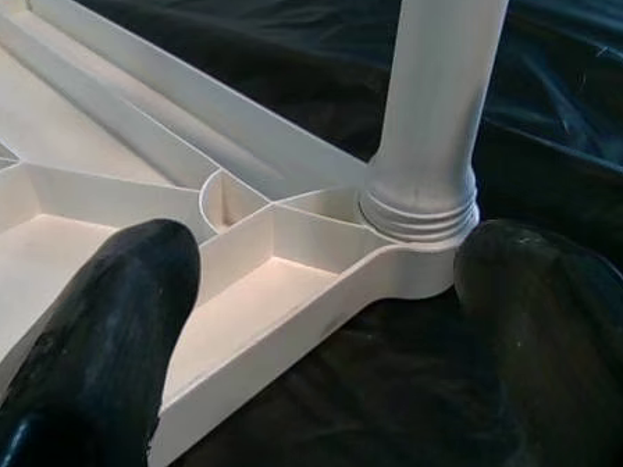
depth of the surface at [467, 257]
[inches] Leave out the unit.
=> 4.0
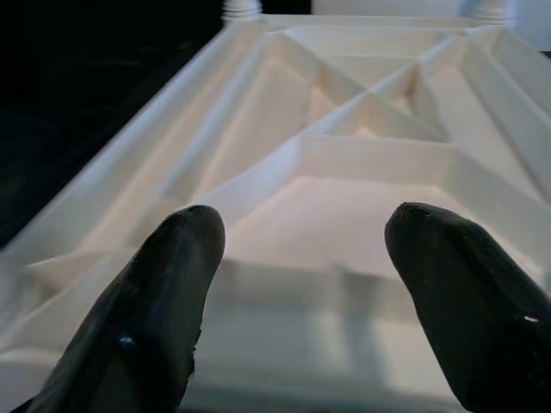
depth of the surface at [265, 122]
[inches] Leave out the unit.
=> 10.5
